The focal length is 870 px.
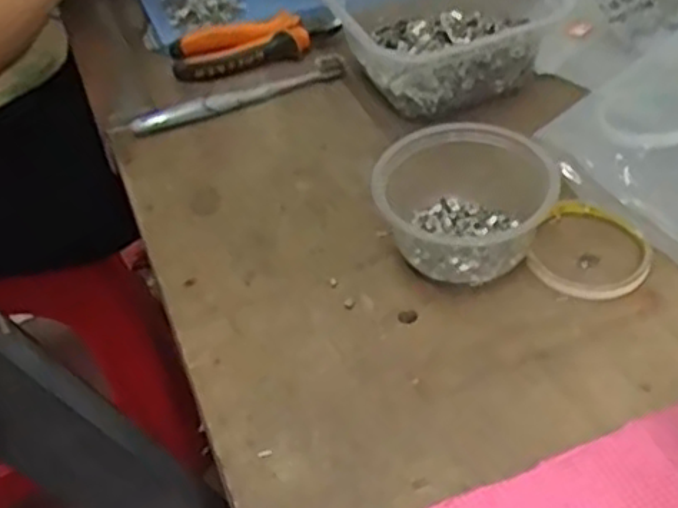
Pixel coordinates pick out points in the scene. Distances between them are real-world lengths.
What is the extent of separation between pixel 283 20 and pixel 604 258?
0.361 metres

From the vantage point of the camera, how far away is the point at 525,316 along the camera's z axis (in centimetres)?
53.1

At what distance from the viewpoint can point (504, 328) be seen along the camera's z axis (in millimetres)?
527

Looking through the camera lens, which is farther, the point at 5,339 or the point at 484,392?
the point at 5,339

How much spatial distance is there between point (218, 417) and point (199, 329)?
0.060 m

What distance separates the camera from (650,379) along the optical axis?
0.495m

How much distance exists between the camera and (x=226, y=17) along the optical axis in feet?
2.594

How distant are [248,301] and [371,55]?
230 millimetres

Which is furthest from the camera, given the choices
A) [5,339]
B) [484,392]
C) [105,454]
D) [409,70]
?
[105,454]

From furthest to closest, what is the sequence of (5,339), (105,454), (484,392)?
(105,454) > (5,339) > (484,392)

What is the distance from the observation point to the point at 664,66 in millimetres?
652

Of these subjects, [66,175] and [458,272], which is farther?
[66,175]

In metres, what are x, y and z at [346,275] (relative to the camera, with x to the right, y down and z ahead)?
(0.005, 0.014, 0.571)

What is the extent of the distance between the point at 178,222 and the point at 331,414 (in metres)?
0.196

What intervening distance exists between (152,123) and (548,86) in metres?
0.324

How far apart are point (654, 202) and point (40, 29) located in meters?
0.596

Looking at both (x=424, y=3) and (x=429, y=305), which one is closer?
(x=429, y=305)

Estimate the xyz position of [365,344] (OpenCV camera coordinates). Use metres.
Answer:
(0.016, 0.055, 0.529)

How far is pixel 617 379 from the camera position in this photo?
0.495 m

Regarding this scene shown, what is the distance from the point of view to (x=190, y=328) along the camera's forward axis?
54.2 centimetres

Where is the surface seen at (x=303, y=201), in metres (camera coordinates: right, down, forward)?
(-0.025, -0.038, 0.631)

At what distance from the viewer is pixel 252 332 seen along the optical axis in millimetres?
546

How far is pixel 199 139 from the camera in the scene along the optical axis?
689mm
